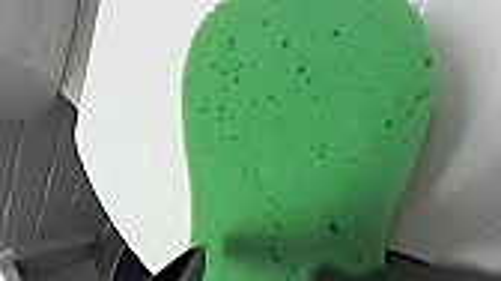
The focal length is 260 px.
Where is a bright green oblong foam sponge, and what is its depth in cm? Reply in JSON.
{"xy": [305, 85], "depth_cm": 10.5}
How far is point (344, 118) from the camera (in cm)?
9.8
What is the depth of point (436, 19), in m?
0.13
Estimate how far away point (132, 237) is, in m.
0.28
